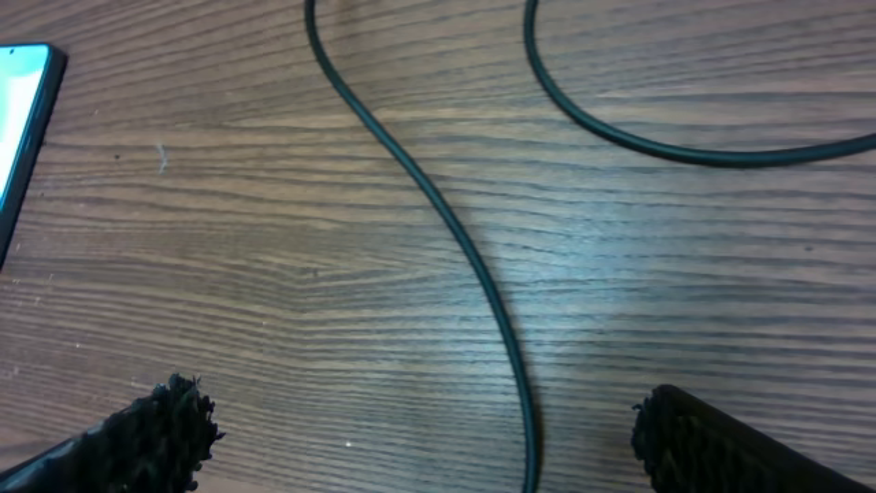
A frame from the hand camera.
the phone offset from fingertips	Left: 10 inches, then up: 2 inches, then forward: 8 inches.
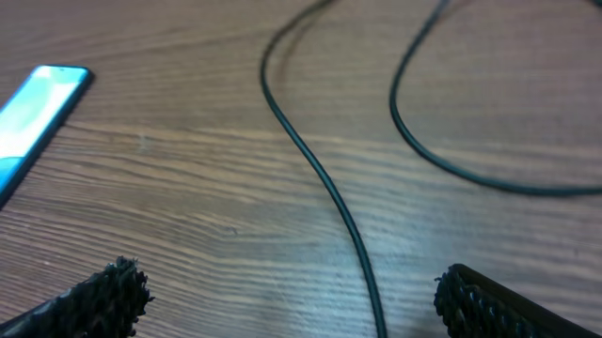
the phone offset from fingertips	Left: 10 inches, then up: 0 inches, then forward: 8 inches.
